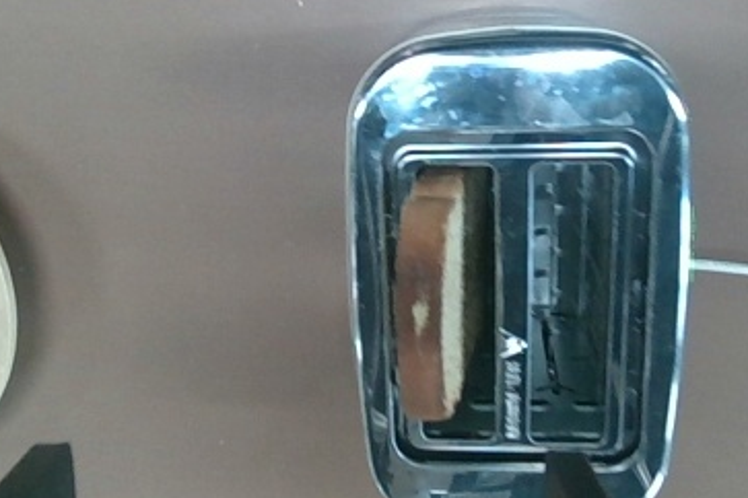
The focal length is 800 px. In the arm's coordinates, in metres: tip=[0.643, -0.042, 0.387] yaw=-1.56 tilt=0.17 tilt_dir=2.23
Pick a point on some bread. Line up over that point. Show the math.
Bread: at (444, 235)
Going straight down, the gripper lands at: (394, 234)
Offset right in the picture ≈ 0.021 m
Offset up in the picture ≈ 0.001 m
Picture right, in the arm's axes = (cos(yaw), sin(yaw)) = (cos(-1.56), sin(-1.56)) = (0.011, -1.000)
Picture up, in the arm's axes = (-sin(yaw), cos(yaw)) = (1.000, 0.011)
Move = offset right · picture right + offset up · picture up = 0.021 · (0.011, -1.000) + 0.001 · (1.000, 0.011) = (0.001, -0.021) m
New position = tip + move = (0.643, -0.042) + (0.001, -0.021) = (0.644, -0.063) m
Length of the move = √(0.001² + (-0.021)²) = 0.021 m
Already lined up (within 0.02 m)? 0.021 ≥ 0.02, so no
